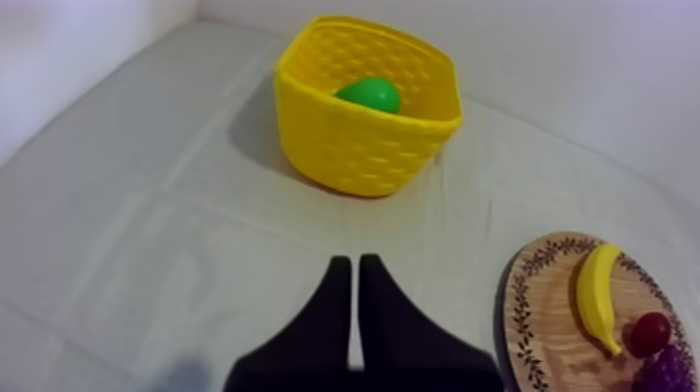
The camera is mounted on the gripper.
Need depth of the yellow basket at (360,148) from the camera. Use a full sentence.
The distance from the camera to the yellow basket at (360,148) is 37.9 cm.
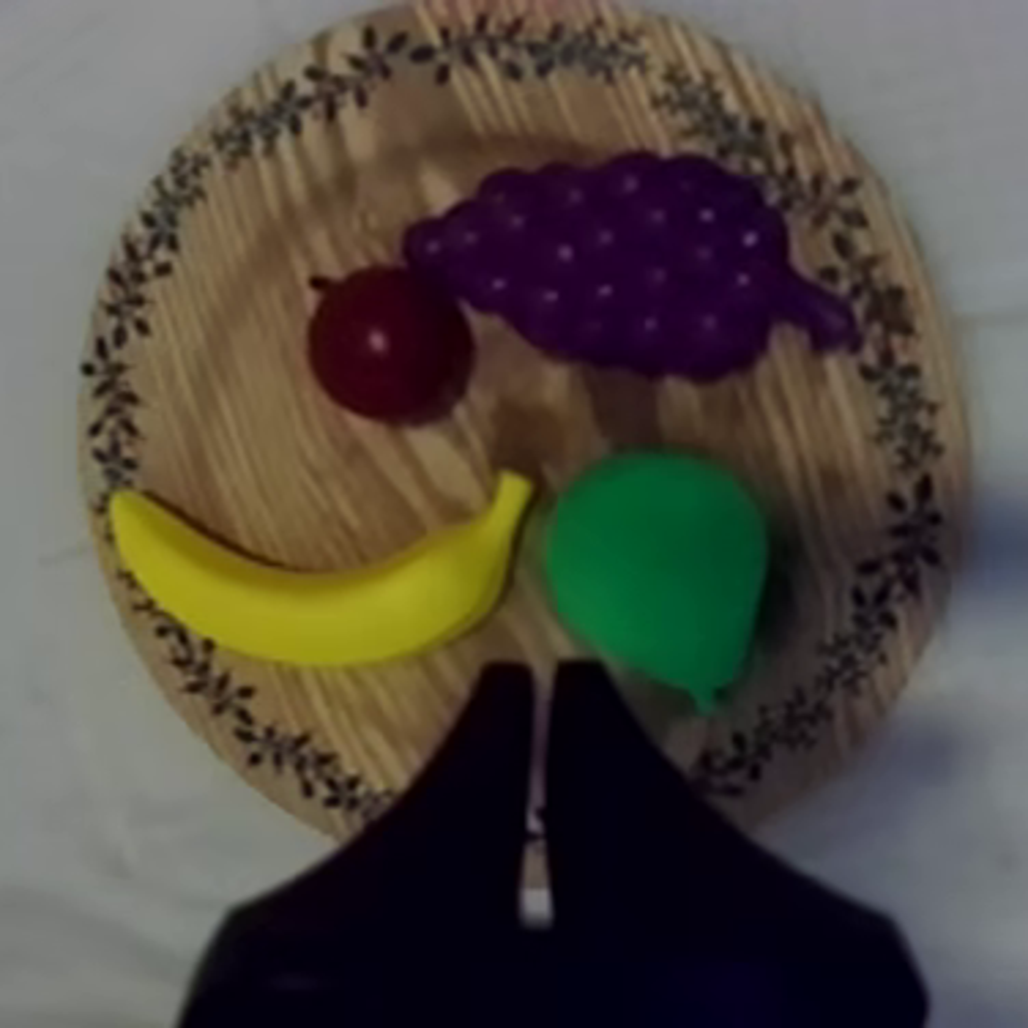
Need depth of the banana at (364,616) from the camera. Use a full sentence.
The distance from the camera to the banana at (364,616) is 36.1 cm.
